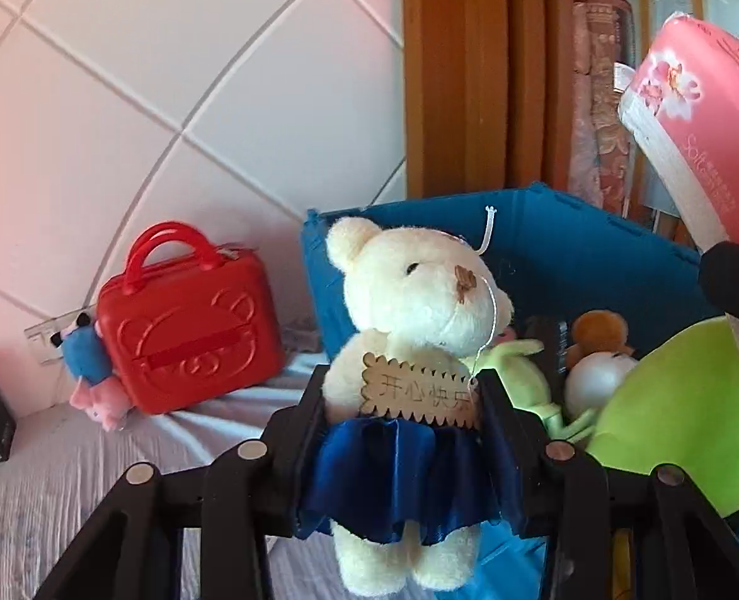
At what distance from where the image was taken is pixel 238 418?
0.57 m

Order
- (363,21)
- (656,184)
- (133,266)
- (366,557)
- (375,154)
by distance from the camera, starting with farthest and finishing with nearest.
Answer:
(656,184) → (375,154) → (363,21) → (133,266) → (366,557)

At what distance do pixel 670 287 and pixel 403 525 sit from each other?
47.2 centimetres

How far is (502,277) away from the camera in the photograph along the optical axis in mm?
660

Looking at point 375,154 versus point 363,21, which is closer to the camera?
point 363,21

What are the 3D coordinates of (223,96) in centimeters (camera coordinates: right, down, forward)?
(-25.5, -33.9, 56.3)

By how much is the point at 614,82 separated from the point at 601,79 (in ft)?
0.14

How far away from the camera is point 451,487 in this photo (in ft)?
0.28

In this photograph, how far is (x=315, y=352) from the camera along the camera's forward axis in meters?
0.69

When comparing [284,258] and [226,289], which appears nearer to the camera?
[226,289]

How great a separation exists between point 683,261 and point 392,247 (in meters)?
0.44

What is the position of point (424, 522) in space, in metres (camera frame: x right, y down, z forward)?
(0.012, 0.052, 0.079)

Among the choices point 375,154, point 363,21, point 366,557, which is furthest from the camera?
point 375,154

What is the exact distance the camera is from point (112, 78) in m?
0.45

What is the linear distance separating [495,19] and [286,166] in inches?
20.06

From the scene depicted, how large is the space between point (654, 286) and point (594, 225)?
132mm

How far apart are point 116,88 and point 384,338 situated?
25.42 inches

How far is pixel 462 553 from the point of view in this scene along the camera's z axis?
3.43 inches

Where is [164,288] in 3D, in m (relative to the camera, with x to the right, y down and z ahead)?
(-0.299, -0.013, 0.508)

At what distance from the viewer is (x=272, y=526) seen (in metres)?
0.07

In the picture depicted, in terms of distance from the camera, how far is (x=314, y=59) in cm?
61.0

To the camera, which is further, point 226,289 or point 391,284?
point 226,289

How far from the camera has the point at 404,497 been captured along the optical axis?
7.9cm
